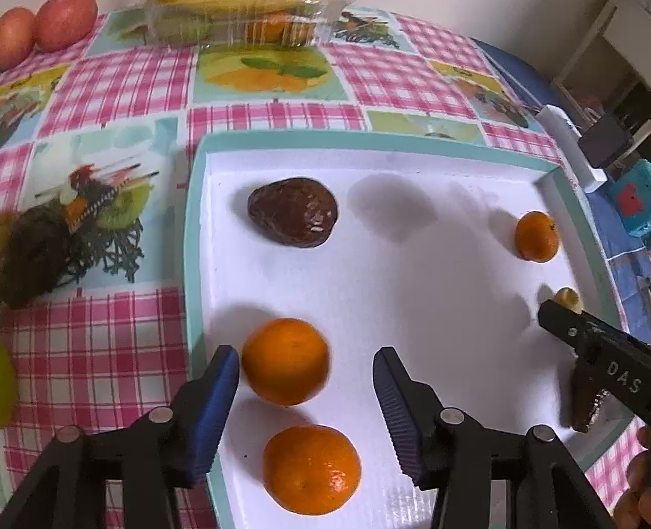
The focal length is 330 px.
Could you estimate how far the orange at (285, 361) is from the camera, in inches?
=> 4.4 inches
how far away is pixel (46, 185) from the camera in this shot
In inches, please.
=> 5.6 inches
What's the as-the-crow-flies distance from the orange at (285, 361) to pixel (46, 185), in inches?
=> 7.1 inches
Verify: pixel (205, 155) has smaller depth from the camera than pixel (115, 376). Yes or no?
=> no
